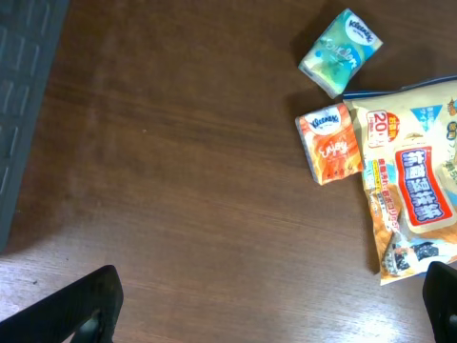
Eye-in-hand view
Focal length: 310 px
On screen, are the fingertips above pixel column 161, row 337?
yes

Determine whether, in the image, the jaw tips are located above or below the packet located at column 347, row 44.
below

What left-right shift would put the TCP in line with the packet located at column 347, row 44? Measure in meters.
right by 0.073 m

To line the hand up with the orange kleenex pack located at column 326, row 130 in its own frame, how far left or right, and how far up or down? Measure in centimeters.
right by 5.2 cm, down by 2.9 cm

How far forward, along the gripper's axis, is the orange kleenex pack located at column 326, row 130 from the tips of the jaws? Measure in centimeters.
23.5 cm

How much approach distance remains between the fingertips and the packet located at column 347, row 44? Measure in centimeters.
26.9 cm

